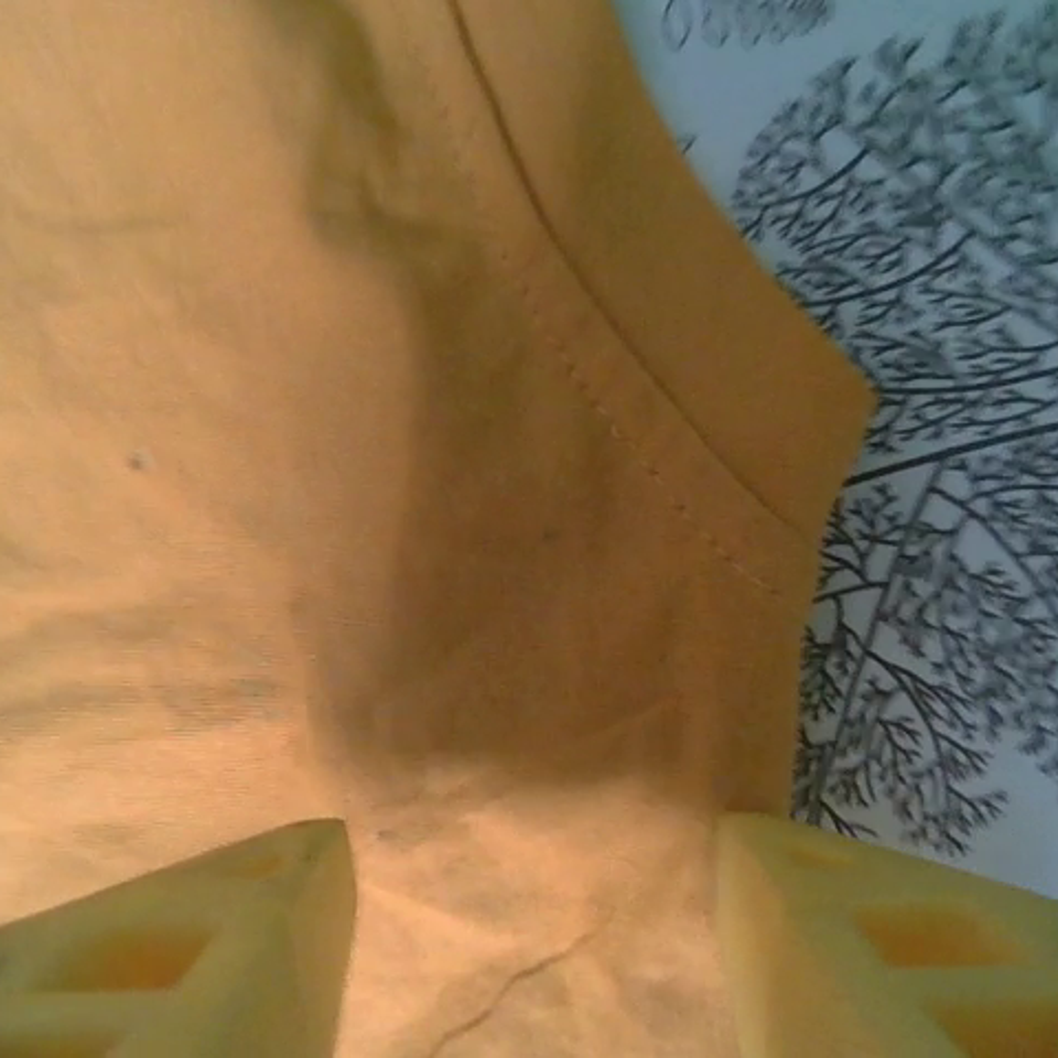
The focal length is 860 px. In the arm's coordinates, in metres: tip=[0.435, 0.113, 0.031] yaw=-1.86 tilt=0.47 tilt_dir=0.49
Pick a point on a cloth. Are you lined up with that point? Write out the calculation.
Cloth: pixel (325, 430)
Going straight down, the gripper lands at: (571, 804)
Offset right in the image ~ -0.032 m
Offset up in the image ~ 0.047 m
Image right, in the arm's axes = (cos(yaw), sin(yaw)) = (cos(-1.86), sin(-1.86)) = (-0.285, -0.958)
Image up, in the arm's axes = (-sin(yaw), cos(yaw)) = (0.958, -0.285)
Move = offset right * image right + offset up * image up = -0.032 * (-0.285, -0.958) + 0.047 * (0.958, -0.285) = (0.054, 0.017) m
Target = tip + move = (0.435, 0.113) + (0.054, 0.017) = (0.489, 0.130) m
Length of the move = sqrt(0.054**2 + 0.017**2) = 0.057 m
Lined up (within 0.02 m)? 0.057 >= 0.02, so no
